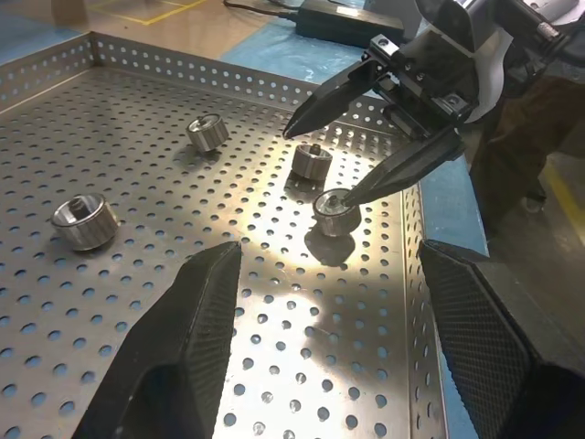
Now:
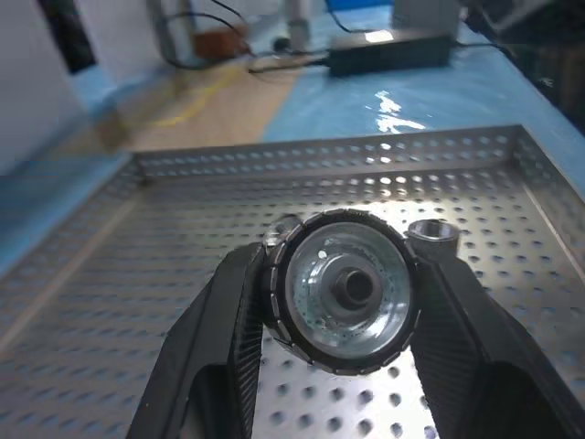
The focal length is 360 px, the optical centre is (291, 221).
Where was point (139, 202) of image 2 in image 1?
[88, 77]
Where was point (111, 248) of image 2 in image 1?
[54, 103]
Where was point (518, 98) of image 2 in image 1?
hidden
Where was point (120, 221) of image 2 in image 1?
[66, 86]
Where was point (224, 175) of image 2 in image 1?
[172, 78]
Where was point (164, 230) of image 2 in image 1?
[106, 104]
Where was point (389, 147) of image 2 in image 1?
hidden
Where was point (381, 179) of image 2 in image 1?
hidden
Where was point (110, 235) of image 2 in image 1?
[54, 94]
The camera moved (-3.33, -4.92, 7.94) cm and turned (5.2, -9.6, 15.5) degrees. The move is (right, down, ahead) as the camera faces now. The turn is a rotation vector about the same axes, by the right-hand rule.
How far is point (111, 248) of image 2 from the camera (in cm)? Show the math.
In image 1: (54, 103)
Lens distortion: small
With the camera's turn undone = (54, 103) rotated by (-5.2, 9.6, -15.5) degrees = (119, 199)
Shift in y = 199 - 248 = -49 px
Pixels from centre = 199 - 221 = -22 px
Depth = (focal length * move down - pixels from centre * move ahead) / shift = (360 * (-4.92) - (-22) * 7.94) / (-49) = (-1771.2 - (-174.68)) / (-49) = -1596.52 / (-49) = 32.6 cm
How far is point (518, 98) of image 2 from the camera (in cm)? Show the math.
In image 1: hidden, so can't triangulate
Depth by eye: about 41.6 cm
